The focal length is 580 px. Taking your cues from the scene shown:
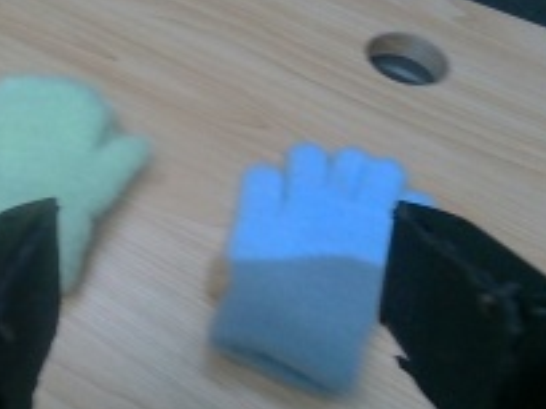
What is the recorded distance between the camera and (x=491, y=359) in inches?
3.05

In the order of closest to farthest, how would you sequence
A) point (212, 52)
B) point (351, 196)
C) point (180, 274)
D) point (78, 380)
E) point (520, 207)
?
point (78, 380), point (180, 274), point (351, 196), point (520, 207), point (212, 52)

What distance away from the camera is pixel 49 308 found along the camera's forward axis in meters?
0.087

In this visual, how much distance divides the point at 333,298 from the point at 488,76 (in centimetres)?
19.9

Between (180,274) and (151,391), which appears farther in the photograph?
(180,274)

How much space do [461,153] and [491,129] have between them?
28 mm

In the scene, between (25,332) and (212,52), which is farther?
(212,52)

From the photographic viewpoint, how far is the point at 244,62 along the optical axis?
1.120ft

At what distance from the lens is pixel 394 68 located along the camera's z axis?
0.360 meters

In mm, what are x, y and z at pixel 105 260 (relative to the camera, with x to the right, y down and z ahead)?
(-73, 24, 244)

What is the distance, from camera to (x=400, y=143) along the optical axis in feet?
1.050

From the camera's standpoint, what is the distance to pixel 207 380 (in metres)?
0.221

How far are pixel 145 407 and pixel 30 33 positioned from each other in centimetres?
23.3

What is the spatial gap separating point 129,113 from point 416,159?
14.9 cm

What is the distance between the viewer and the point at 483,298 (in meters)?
0.079

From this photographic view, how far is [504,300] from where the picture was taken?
7.6cm

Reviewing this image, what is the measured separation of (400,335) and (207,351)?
0.143 metres

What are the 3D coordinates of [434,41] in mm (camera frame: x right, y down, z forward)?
(96, -100, 383)

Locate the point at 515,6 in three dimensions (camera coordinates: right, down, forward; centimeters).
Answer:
(54.8, -45.9, 148.2)

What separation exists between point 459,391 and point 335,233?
0.177 meters

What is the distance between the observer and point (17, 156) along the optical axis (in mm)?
245

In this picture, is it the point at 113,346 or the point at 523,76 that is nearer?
the point at 113,346

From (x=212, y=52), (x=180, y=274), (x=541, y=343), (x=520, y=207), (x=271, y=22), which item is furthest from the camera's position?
(x=271, y=22)
